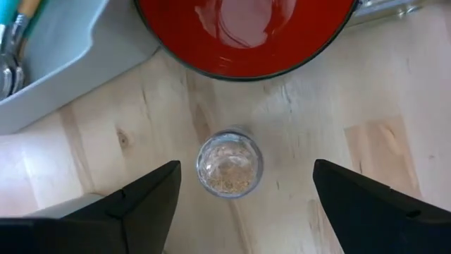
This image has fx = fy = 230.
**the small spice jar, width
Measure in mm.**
37

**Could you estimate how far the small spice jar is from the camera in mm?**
121

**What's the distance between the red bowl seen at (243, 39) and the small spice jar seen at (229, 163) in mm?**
79

